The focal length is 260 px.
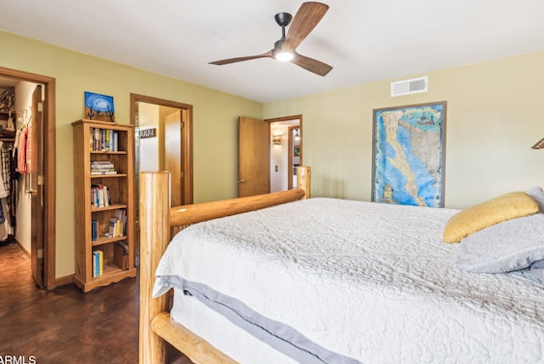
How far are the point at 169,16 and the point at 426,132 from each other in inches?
124

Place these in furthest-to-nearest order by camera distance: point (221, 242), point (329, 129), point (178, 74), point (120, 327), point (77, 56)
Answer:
point (329, 129) > point (178, 74) > point (77, 56) > point (120, 327) > point (221, 242)

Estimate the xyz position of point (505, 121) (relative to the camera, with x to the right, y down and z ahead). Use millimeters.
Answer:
(2605, -675, 2870)

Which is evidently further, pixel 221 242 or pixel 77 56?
pixel 77 56

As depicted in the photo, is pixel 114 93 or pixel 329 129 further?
pixel 329 129

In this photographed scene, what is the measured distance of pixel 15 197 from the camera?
392 centimetres

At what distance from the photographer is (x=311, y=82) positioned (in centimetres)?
373

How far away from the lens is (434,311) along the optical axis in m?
0.75

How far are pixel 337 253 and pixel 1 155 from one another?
487 cm

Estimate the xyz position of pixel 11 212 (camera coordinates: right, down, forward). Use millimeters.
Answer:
(-3855, 444, 3975)

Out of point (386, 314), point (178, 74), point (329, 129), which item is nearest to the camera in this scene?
point (386, 314)

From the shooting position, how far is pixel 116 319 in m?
2.17

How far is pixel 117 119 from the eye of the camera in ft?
10.1

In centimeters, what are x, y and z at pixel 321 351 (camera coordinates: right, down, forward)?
(17, 58, 93)

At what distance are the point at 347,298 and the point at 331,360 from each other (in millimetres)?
224

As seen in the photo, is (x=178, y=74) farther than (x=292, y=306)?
Yes

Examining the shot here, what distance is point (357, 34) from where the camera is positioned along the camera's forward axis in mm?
2315

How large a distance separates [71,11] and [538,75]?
436cm

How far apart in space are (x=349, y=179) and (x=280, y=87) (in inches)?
69.0

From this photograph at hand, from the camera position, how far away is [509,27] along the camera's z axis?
219 cm

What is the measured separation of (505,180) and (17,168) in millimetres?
5839

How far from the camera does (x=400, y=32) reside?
7.48 feet

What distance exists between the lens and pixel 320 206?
226cm
